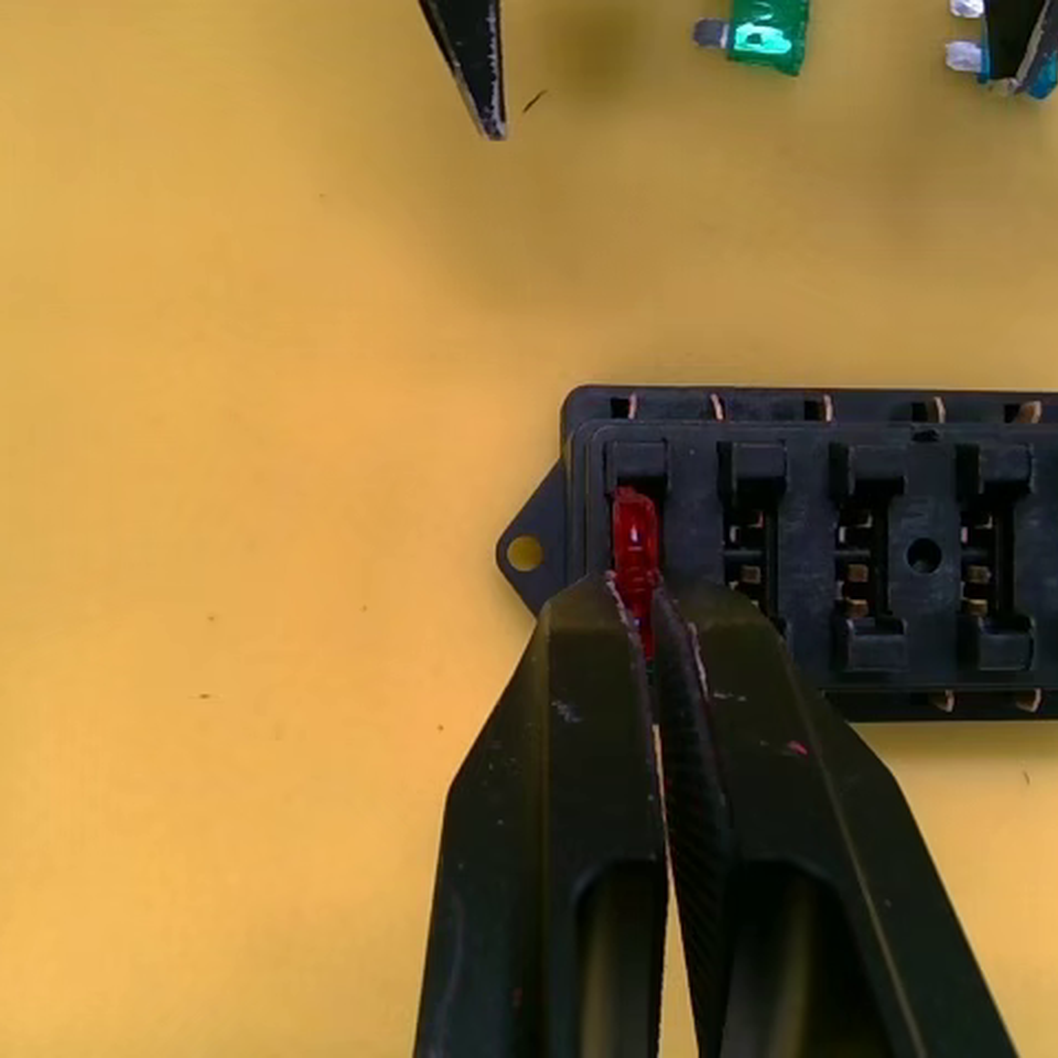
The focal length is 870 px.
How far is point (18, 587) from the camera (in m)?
0.129
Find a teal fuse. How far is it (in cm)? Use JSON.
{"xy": [765, 31], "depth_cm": 13.8}
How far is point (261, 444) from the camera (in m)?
0.133
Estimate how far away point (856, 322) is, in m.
0.145
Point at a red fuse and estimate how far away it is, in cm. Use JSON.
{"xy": [633, 512], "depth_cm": 11.0}
